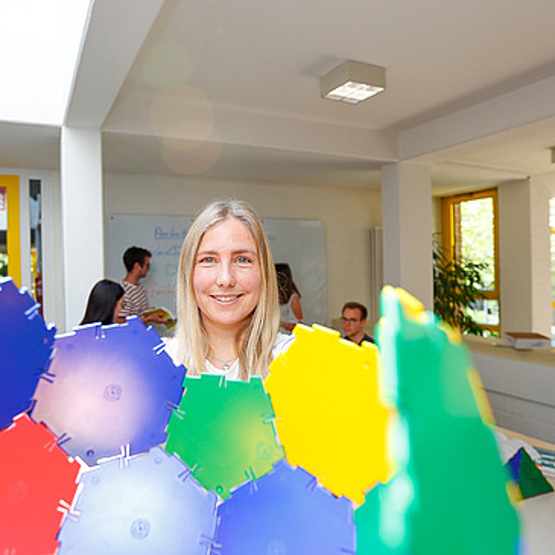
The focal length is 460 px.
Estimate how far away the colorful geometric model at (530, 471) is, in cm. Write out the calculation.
Edge pixels: (518, 449), (548, 493)
Real size ≈ 19.2 cm
Apparent size = √((548 - 518)² + (493 - 449)²) = 53 px
Distance from the camera = focal length × real size / apparent size = 460 × 19.2 / 53 = 166.6 cm
